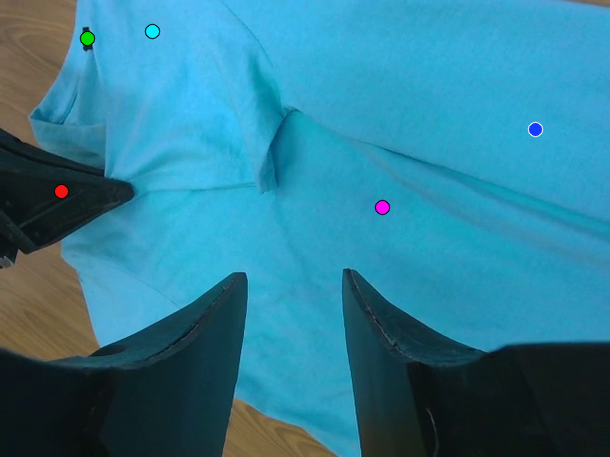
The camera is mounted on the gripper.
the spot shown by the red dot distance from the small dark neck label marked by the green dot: 12.9 centimeters
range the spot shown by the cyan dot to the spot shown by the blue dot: 26.0 centimeters
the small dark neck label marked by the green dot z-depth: 29.7 centimeters
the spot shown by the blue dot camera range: 19.3 centimeters
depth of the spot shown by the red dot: 26.7 centimeters
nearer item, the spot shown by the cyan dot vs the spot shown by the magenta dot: The spot shown by the magenta dot
